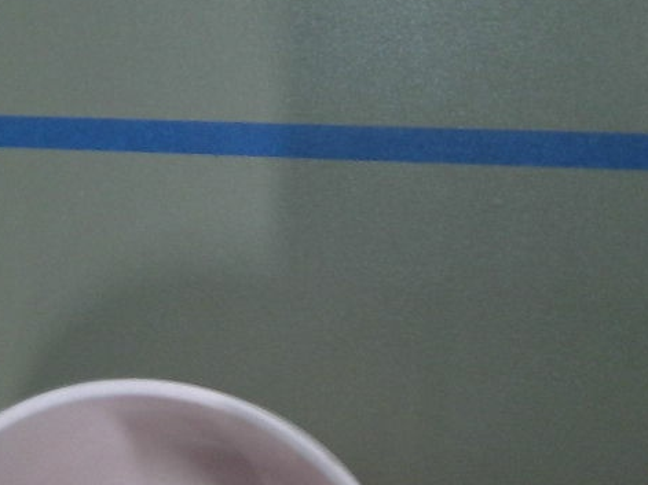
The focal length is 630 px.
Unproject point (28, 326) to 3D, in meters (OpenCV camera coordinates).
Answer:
(-0.089, 0.025, 0.189)

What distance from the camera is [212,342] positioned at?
0.18 metres

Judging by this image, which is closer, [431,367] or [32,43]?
[431,367]

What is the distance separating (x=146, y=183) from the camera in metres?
0.19

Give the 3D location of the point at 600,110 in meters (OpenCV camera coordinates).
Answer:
(0.076, -0.036, 0.178)

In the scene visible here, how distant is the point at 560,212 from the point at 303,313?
0.08m

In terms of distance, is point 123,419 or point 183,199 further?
point 183,199

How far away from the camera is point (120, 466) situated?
0.556ft

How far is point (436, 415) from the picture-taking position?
0.17 meters

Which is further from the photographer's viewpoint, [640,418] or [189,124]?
[189,124]

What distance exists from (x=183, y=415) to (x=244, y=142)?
8.0 cm

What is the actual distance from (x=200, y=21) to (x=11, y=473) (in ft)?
0.45

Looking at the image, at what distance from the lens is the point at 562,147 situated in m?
0.18

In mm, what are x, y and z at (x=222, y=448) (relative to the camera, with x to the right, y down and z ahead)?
(-28, 57, 173)

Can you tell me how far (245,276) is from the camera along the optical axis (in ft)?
0.60

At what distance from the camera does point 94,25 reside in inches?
7.77

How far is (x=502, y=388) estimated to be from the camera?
173mm

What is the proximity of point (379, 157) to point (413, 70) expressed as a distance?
0.088 feet

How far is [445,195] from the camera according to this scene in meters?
0.18

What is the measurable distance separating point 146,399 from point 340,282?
0.06 meters

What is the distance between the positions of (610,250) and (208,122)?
0.391ft
